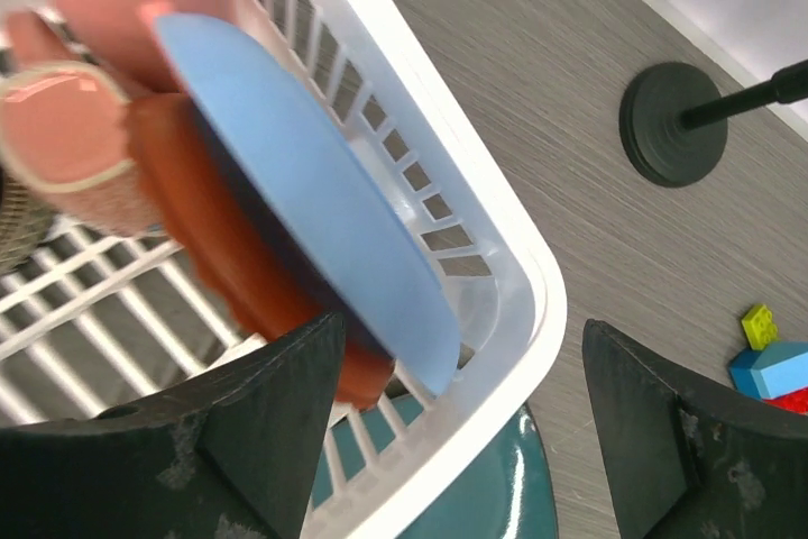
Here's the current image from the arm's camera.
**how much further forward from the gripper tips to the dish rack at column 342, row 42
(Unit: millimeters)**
146 millimeters

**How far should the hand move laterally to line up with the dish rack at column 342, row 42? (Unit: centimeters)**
5.7 centimeters left

